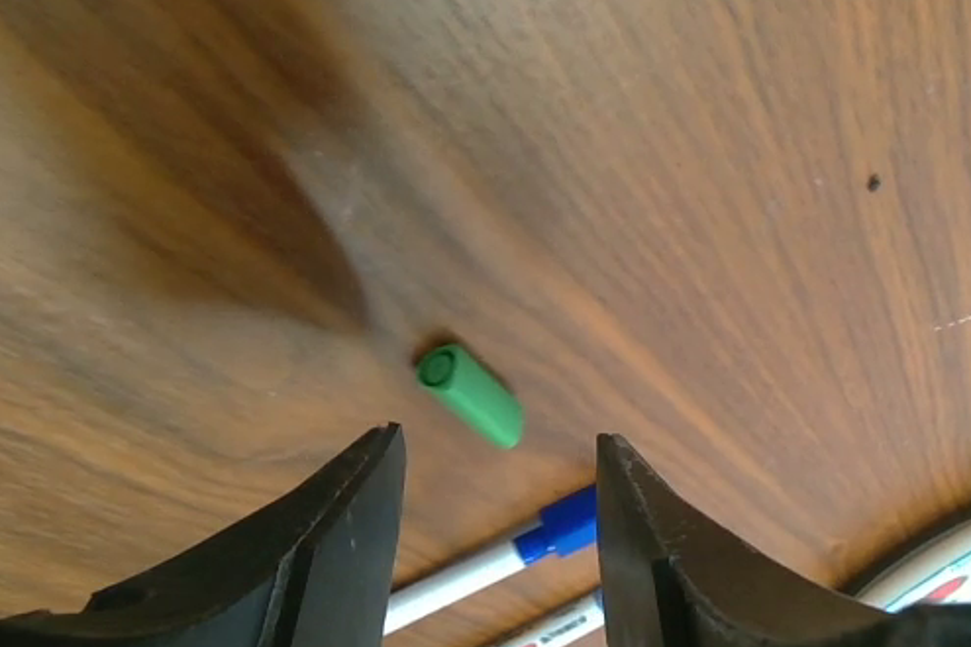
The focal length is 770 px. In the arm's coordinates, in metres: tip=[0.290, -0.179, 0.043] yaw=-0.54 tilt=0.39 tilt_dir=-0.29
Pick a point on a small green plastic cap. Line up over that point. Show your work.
Small green plastic cap: at (450, 373)
Going straight down, the gripper lands at: (456, 363)
Offset right in the picture ≈ -0.002 m
Offset up in the picture ≈ -0.001 m
Picture right, in the arm's axes = (cos(yaw), sin(yaw)) = (cos(-0.54), sin(-0.54)) = (0.858, -0.514)
Picture up, in the arm's axes = (-sin(yaw), cos(yaw)) = (0.514, 0.858)
Move = offset right · picture right + offset up · picture up = -0.002 · (0.858, -0.514) + (-0.001) · (0.514, 0.858) = (-0.002, 0.000) m
Target = tip + move = (0.290, -0.179) + (-0.002, 0.000) = (0.288, -0.179) m
Distance to move = √((-0.002)² + 0.000²) = 0.002 m
Already lined up (within 0.02 m)? 0.002 < 0.02, so yes
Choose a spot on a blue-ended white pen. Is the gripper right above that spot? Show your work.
Blue-ended white pen: at (562, 530)
Going straight down, the gripper lands at: (456, 363)
Offset right in the picture ≈ 0.028 m
Offset up in the picture ≈ -0.079 m
Picture right, in the arm's axes = (cos(yaw), sin(yaw)) = (cos(-0.54), sin(-0.54)) = (0.858, -0.514)
Picture up, in the arm's axes = (-sin(yaw), cos(yaw)) = (0.514, 0.858)
Move = offset right · picture right + offset up · picture up = 0.028 · (0.858, -0.514) + (-0.079) · (0.514, 0.858) = (-0.017, -0.082) m
Target = tip + move = (0.290, -0.179) + (-0.017, -0.082) = (0.273, -0.261) m
Distance to move = √((-0.017)² + (-0.082)²) = 0.084 m
Lined up (within 0.02 m)? 0.084 ≥ 0.02, so no
